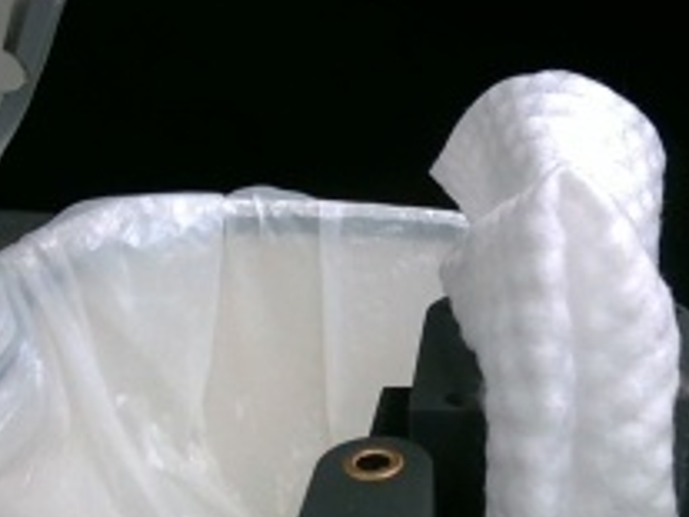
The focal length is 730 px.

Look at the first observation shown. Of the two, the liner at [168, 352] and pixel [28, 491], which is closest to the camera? pixel [28, 491]
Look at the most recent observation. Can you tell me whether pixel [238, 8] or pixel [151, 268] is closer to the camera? pixel [151, 268]
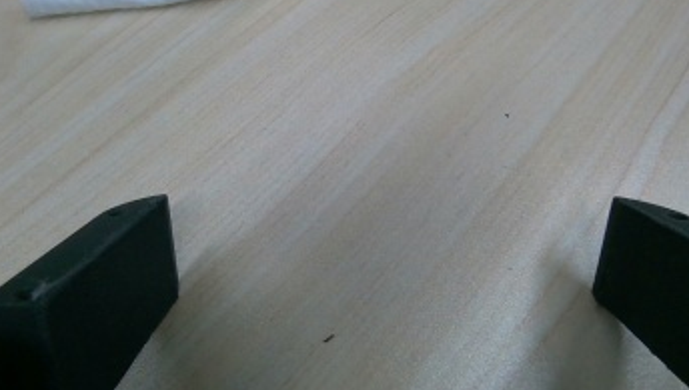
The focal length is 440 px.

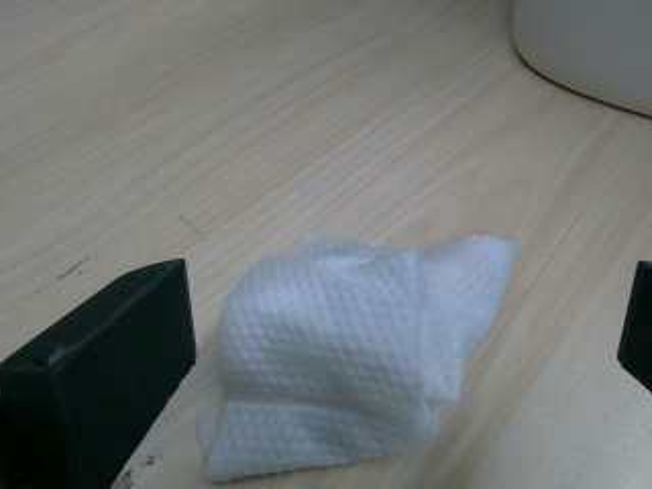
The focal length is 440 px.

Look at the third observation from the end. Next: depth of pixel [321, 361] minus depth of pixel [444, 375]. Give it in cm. approximately 20.4 cm
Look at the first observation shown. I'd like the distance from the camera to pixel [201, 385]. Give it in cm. approximately 28.9 cm
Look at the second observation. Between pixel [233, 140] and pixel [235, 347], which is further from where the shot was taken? pixel [233, 140]
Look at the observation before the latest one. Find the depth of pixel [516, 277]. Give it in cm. approximately 10.1 cm
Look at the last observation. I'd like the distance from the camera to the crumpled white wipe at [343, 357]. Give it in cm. approximately 12.2 cm
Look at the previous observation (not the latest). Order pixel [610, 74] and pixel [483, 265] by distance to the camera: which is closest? pixel [483, 265]
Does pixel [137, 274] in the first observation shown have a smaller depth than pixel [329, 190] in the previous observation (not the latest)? no
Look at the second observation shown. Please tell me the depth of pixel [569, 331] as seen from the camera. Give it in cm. approximately 9.6 cm
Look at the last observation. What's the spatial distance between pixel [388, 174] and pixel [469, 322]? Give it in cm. approximately 8.9 cm
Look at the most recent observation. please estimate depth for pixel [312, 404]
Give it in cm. approximately 13.2 cm
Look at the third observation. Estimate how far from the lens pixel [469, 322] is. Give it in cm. approximately 13.4 cm
